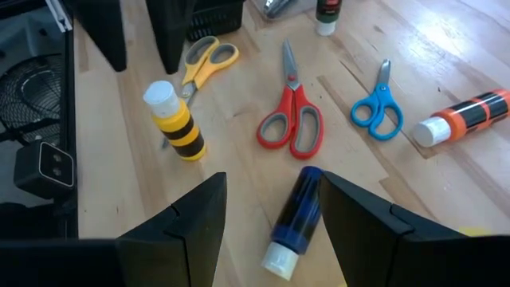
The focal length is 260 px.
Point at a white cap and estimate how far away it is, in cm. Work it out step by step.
Location: (280, 258)
Edges: (266, 253), (294, 267)
Size in pixels = sqrt((294 - 266)^2 + (267 - 253)^2) = 31 px
Physical size ≈ 2.5 cm
Depth = focal length * physical size / size in pixels = 260 * 2.5 / 31 = 21.0 cm
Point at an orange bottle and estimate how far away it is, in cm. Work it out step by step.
Location: (470, 115)
Edges: (457, 103), (469, 132)
Size in pixels = sqrt((469 - 457)^2 + (132 - 103)^2) = 31 px
Physical size ≈ 3.1 cm
Depth = focal length * physical size / size in pixels = 260 * 3.1 / 31 = 26.0 cm
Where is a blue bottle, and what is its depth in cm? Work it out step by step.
Location: (300, 215)
Edges: (280, 214), (314, 228)
Size in pixels = sqrt((314 - 280)^2 + (228 - 214)^2) = 37 px
Physical size ≈ 3.1 cm
Depth = focal length * physical size / size in pixels = 260 * 3.1 / 37 = 21.8 cm
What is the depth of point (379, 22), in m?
0.39
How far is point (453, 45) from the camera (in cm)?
34.8
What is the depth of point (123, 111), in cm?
34.5
